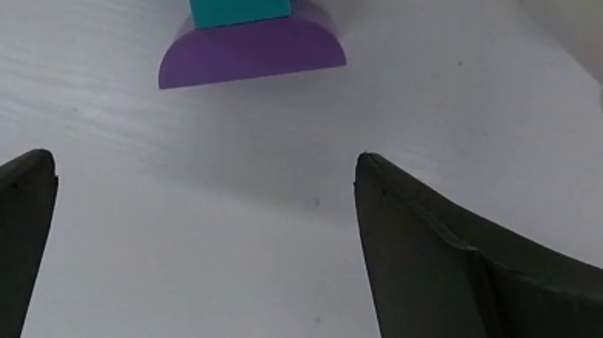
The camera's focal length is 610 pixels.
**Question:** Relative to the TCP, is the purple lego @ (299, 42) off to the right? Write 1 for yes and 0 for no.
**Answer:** 1

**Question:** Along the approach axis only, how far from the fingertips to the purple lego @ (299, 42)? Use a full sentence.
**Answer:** Counting only the direction the gripper points, the purple lego @ (299, 42) is ahead of the jaw tips by 0.057 m.

